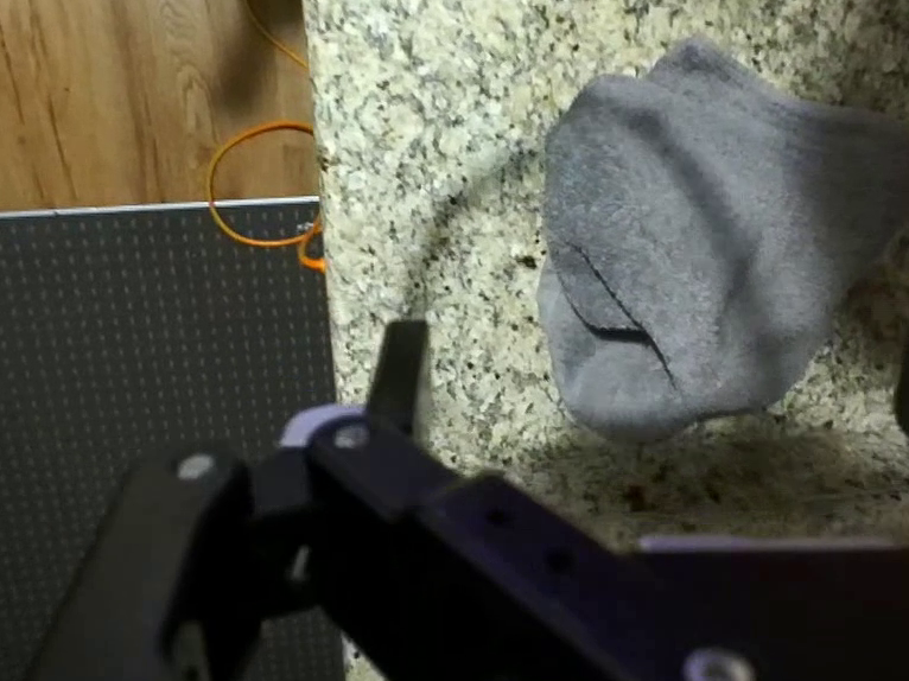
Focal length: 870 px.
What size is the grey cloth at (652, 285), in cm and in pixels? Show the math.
Real span ≈ 24.2 cm
Edges: (567, 407), (787, 96)
Span in pixels = sqrt((787 - 567)^2 + (407 - 96)^2) = 381 px
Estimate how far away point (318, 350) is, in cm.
152.0
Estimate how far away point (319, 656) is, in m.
1.716
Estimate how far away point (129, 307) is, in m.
1.457
